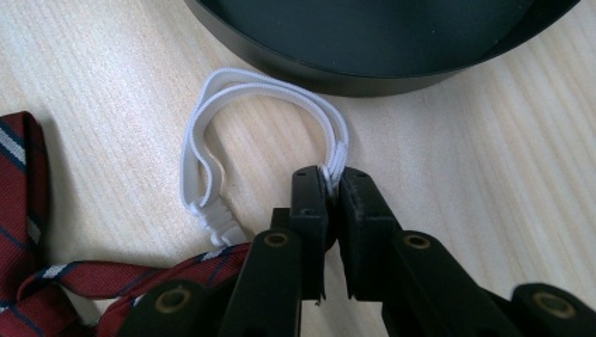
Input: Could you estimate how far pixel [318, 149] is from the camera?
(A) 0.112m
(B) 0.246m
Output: A
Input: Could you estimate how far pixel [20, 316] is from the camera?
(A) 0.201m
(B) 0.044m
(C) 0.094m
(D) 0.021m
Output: C
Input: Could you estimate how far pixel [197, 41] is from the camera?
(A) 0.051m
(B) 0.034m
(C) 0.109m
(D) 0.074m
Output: C
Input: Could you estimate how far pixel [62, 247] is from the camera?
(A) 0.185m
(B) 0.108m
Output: B
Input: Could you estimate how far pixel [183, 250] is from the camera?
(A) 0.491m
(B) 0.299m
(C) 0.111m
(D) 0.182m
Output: C
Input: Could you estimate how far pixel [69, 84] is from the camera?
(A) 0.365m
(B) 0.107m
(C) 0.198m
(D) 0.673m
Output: B
